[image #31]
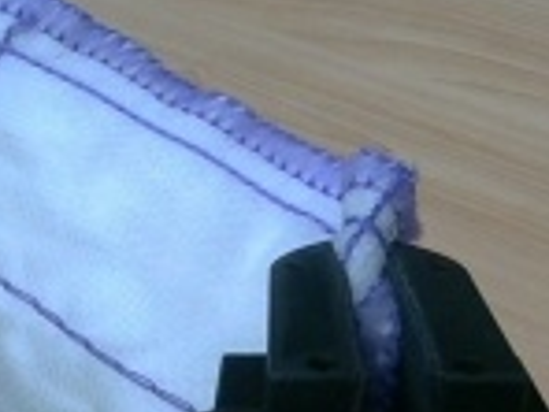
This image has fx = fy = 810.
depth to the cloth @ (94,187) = 11.0 centimetres
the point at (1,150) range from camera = 12.0 centimetres
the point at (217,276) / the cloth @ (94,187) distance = 2.5 centimetres
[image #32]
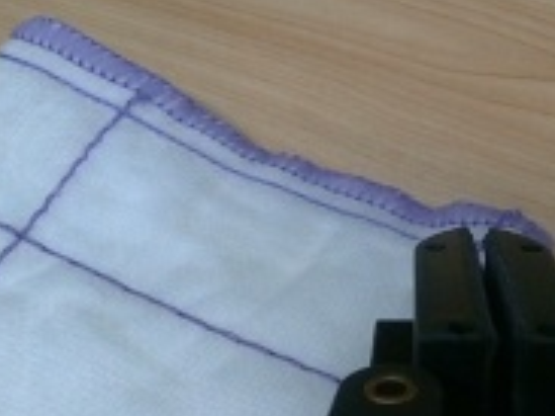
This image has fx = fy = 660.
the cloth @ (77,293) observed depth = 13.4 centimetres
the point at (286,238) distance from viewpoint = 13.3 centimetres
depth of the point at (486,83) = 15.1 centimetres
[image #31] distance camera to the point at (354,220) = 9.6 centimetres
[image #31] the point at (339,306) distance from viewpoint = 8.3 centimetres
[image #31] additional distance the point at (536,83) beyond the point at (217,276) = 22.2 centimetres
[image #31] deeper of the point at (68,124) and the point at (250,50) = the point at (250,50)
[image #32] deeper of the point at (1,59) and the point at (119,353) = the point at (1,59)
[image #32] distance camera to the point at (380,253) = 11.2 centimetres
